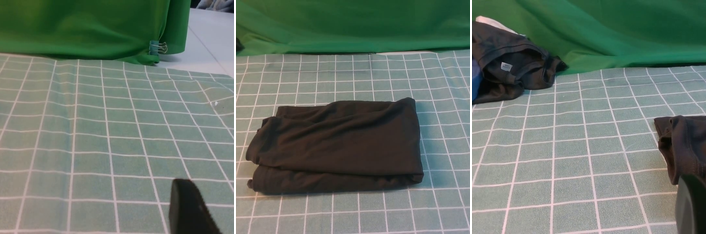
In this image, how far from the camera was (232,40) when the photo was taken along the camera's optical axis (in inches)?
36.69

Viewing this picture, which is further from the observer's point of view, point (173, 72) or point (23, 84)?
point (173, 72)

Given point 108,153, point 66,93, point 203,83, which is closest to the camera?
point 108,153

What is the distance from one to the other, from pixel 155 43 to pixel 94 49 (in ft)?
0.449

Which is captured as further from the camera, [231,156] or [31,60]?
[31,60]

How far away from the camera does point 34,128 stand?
424mm

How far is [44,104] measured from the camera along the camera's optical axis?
18.96 inches

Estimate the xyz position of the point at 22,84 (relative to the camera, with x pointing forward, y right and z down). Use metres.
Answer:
(0.528, -0.170, -0.058)

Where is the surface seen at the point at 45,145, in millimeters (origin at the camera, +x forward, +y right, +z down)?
(395, -97, 38)

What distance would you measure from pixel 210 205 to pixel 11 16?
53.3 cm

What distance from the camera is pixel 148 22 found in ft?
2.093

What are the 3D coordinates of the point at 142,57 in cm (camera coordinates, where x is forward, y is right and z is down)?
(67.3, 5.7, -13.6)

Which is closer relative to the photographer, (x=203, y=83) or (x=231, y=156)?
(x=231, y=156)

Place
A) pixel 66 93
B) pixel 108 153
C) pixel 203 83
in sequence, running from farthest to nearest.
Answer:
pixel 203 83
pixel 66 93
pixel 108 153

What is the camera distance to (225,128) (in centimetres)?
49.6

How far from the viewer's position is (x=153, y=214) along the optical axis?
12.70 inches

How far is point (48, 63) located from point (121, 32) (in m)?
0.170

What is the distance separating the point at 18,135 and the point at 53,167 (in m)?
0.081

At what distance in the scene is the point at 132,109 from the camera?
0.510 meters

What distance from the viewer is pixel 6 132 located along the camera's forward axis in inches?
16.06

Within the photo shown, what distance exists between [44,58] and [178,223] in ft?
1.961

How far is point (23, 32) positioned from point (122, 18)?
0.216 metres

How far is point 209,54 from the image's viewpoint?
0.786 metres
